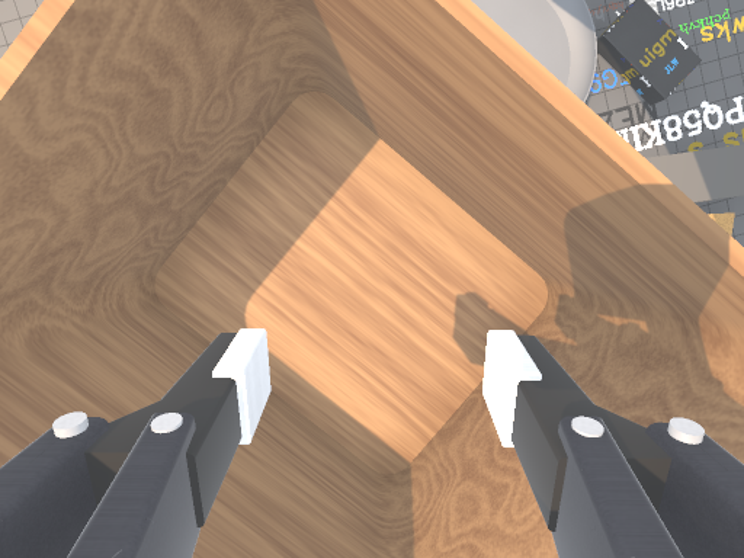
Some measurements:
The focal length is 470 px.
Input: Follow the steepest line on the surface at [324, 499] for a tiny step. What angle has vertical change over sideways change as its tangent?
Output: about 90°
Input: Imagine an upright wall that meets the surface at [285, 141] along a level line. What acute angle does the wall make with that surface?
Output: about 90°
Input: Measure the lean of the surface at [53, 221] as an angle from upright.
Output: about 0°
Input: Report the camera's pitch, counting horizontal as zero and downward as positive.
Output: about 84°
